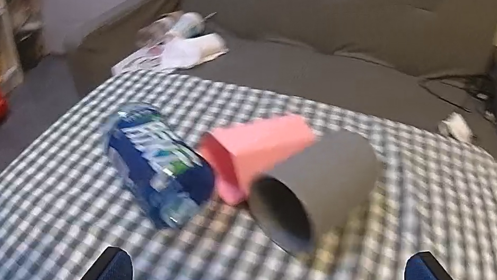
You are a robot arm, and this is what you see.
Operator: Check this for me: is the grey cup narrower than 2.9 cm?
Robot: no
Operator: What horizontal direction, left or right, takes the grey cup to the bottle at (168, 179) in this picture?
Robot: left
